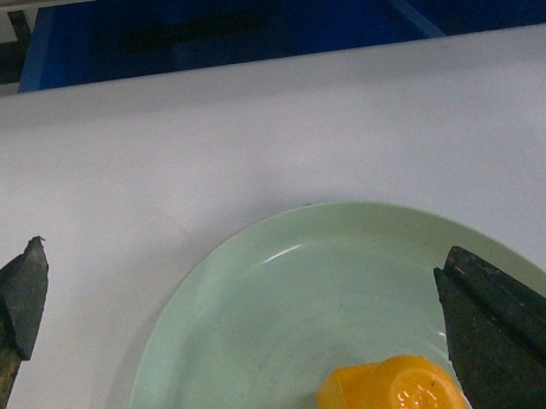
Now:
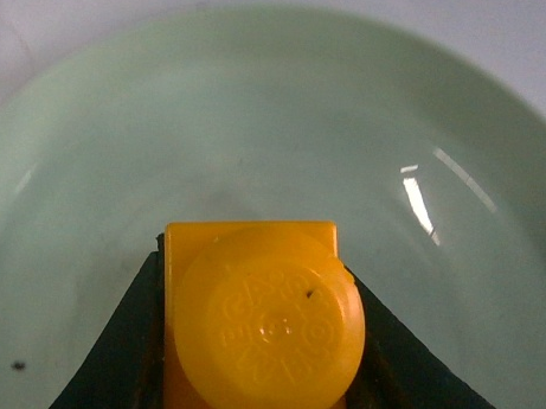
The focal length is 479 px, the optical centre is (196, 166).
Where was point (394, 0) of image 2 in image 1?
[421, 194]
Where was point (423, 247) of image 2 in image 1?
hidden
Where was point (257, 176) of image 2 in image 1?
[353, 313]
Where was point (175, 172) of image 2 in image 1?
[298, 312]
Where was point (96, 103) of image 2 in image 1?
[242, 267]
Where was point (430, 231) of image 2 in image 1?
hidden
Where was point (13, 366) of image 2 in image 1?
out of view
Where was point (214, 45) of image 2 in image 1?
[314, 228]
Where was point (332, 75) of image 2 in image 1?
[392, 244]
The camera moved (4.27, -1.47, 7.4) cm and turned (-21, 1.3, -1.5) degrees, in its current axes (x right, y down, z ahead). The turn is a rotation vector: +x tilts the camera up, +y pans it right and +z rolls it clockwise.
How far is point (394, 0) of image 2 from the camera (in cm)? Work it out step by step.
In image 1: (421, 194)
Lens distortion: small
With the camera's turn undone = (421, 194) rotated by (21, -1.3, 1.5) degrees = (419, 20)
Parallax in x = 419 − 394 = 25 px
Pixels from centre = 419 − 196 = 223 px
Depth = (focal length × move right − pixels from centre × move ahead) ÷ parallax = (479 × 4.27 − 223 × 7.4) ÷ 25 = (2045.33 − 1650.2) ÷ 25 = 395.13 ÷ 25 = 15.8 cm
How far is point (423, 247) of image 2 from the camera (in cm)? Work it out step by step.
In image 1: hidden, so can't triangulate
Depth by eye ≈ 12.9 cm
